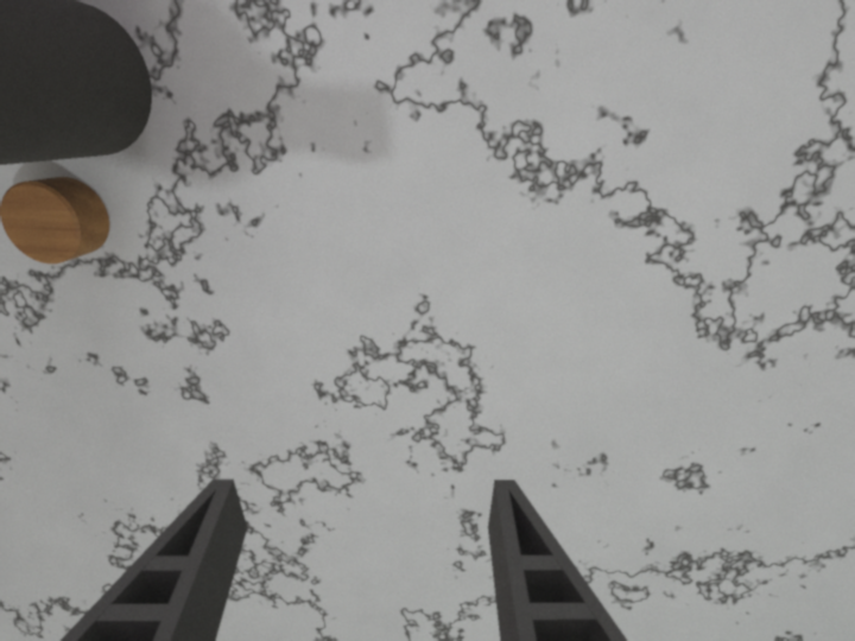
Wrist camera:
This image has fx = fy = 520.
Does the end effector need a leftward or rightward shift to align with the cylinder? Reply in plain English.
Answer:
I'm going with left.
Euclidean distance, fingertips → pixel x=733, y=173 in inches? Reply in plain English.
Answer:
Something like 9.1 in.
Would the gripper have to move left or right to meet pixel x=259, y=357? Reply in plain English.
Answer:
I'm going with left.
